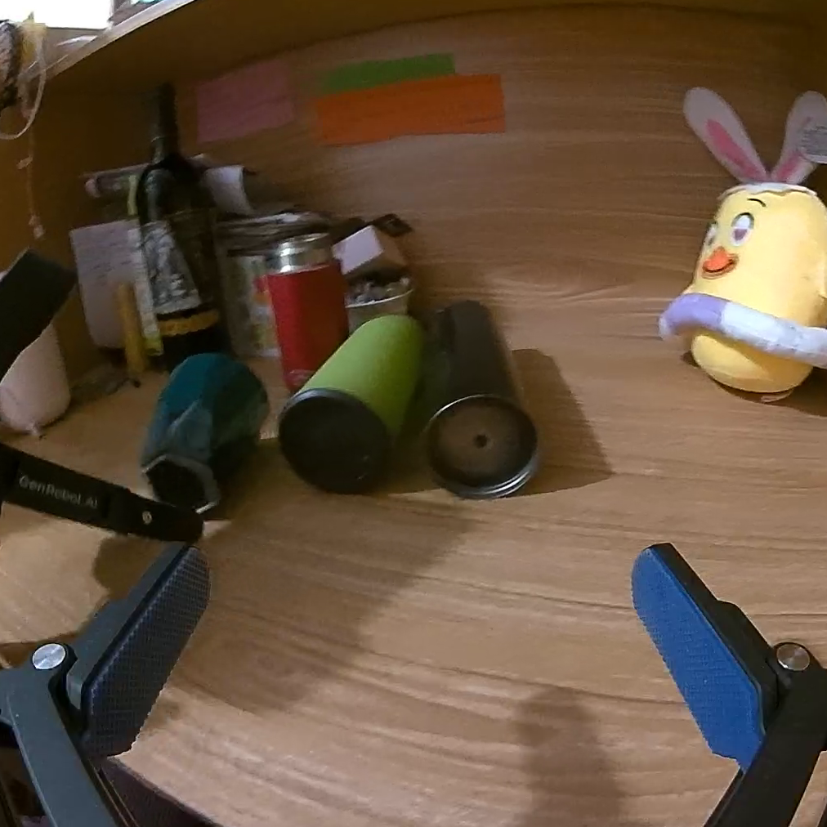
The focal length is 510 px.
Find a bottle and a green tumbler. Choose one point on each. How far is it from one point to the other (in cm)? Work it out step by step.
Bottle: pixel (175, 213), depth ≈ 39.2 cm
Green tumbler: pixel (338, 427), depth ≈ 27.0 cm
Offset across the image ≈ 25.6 cm
Depth offset = 39.2 - 27.0 = 12.2 cm
Distance = sqrt(offset across the image^2 + depth offset^2) = sqrt(25.6^2 + 12.2^2) = 28.4 cm
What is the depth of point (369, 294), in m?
0.48
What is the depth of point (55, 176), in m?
0.42
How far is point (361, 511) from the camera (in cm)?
27.5
